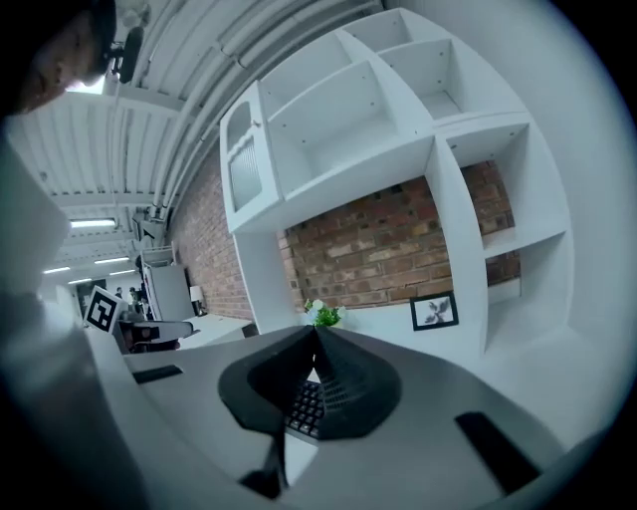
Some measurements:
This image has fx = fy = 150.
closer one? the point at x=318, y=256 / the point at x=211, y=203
point at x=318, y=256
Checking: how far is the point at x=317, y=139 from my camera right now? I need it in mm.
580
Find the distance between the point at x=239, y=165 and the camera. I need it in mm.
505
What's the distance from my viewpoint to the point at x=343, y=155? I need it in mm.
548
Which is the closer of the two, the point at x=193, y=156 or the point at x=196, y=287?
point at x=193, y=156
